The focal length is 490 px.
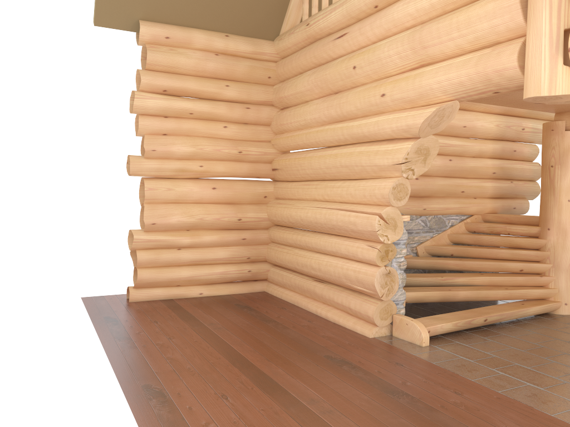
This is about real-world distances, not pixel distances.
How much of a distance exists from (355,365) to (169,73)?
17.4ft

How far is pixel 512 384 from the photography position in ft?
15.3

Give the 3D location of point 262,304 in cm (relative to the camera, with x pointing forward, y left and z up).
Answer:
(773, 35, -143)

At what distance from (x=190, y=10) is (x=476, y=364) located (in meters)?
6.46

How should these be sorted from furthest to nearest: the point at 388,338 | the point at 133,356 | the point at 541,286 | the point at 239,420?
the point at 541,286, the point at 388,338, the point at 133,356, the point at 239,420

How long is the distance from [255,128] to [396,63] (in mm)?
3338

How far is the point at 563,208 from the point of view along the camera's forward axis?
7.42 metres

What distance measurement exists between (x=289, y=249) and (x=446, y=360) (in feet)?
11.2

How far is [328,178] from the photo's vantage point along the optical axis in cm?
730

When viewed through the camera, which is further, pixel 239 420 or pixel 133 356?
pixel 133 356

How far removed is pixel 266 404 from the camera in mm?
4142

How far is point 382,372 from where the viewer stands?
4.93 m

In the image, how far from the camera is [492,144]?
8.55m

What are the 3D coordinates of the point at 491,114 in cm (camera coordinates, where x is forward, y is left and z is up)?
(857, -359, 173)

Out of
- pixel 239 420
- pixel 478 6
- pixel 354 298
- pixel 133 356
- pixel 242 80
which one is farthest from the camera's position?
pixel 242 80

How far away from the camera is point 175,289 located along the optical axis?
26.4 feet

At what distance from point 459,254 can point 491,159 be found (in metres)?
1.94

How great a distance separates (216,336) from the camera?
6.02m

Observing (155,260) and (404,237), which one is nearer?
(404,237)

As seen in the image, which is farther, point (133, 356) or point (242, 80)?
point (242, 80)

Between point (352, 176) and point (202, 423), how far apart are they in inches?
155

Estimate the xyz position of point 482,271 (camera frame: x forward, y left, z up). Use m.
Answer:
(7.66, -3.07, -0.89)

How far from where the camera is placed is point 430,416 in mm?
3977
